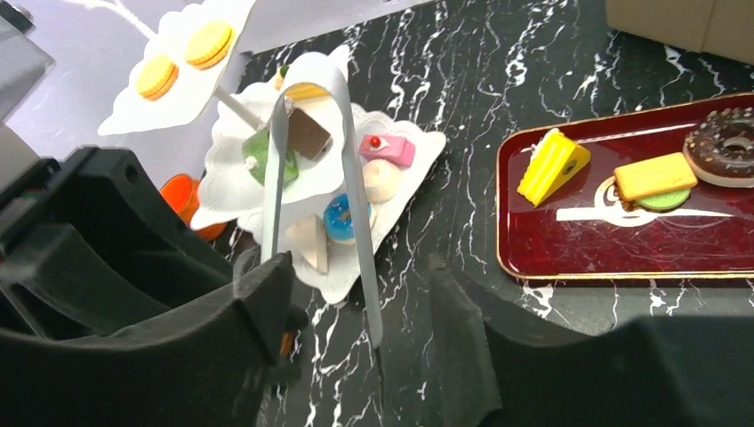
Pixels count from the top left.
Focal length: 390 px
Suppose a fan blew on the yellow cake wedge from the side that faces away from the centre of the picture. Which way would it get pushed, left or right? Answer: Left.
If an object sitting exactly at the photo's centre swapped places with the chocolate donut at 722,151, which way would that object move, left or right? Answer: Right.
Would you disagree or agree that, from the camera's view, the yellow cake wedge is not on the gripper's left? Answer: Agree.
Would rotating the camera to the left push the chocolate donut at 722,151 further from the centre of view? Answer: Yes.
